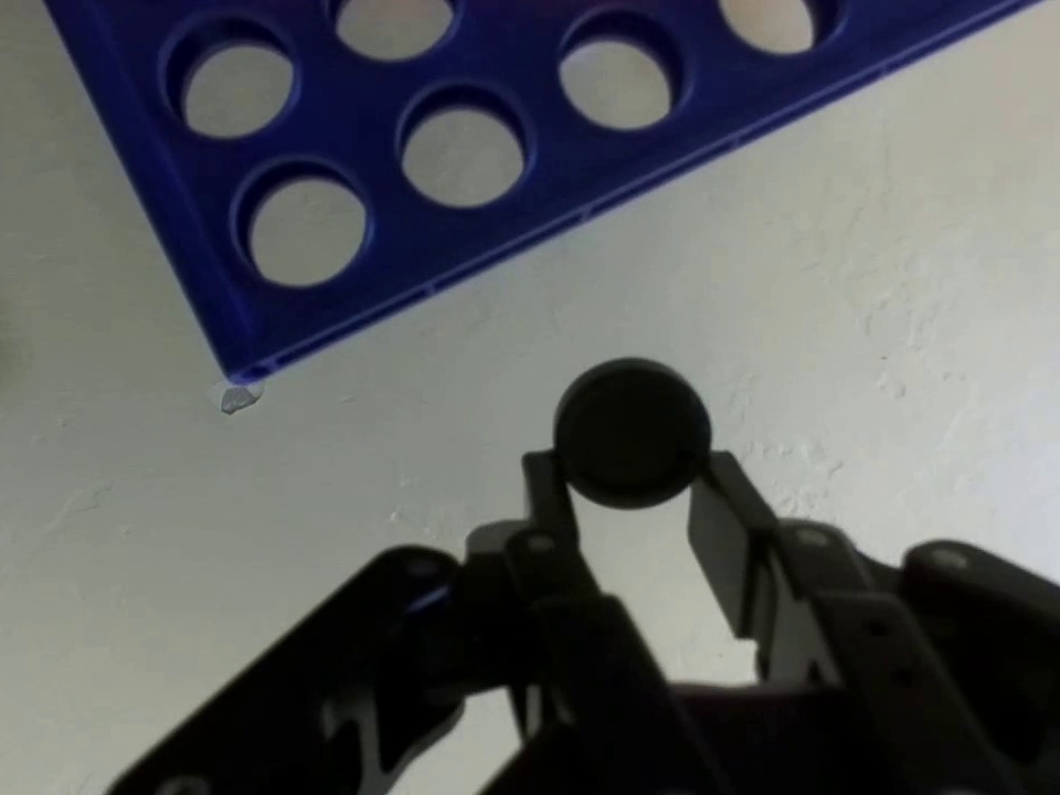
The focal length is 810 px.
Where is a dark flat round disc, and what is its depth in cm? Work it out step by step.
Location: (632, 431)
Opposite edges: (553, 433), (710, 433)
Apparent span = 710 - 553 = 157 px
Actual span ≈ 3.2 cm
Depth = focal length × actual span / apparent span = 810 × 3.2 / 157 = 16.5 cm
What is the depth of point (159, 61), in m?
0.16
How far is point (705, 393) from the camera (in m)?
0.33
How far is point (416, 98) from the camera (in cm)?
16.0
